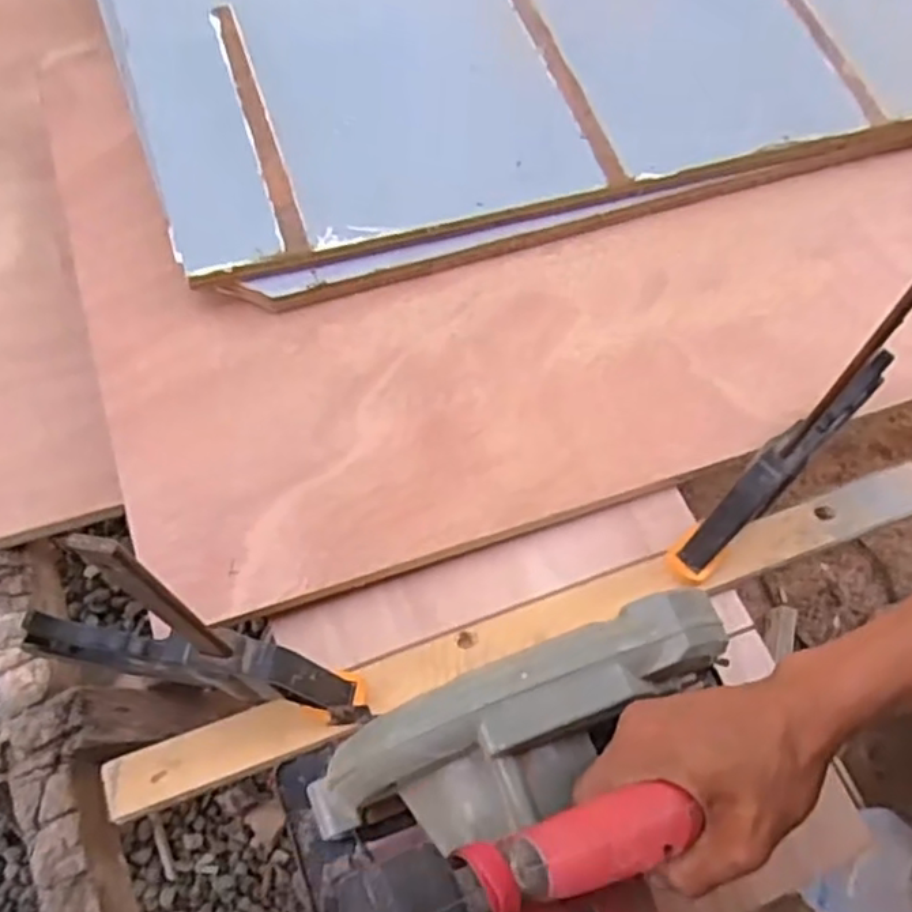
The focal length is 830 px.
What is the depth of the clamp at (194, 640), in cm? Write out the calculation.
Opposite edges: (23, 618), (368, 707)
Actual span ≈ 21.3 cm
Apparent span = √((368 − 23)² + (707 − 618)²) = 356 px
Distance from the camera = focal length × actual span ÷ apparent span = 830 × 21.3 ÷ 356 = 49.7 cm
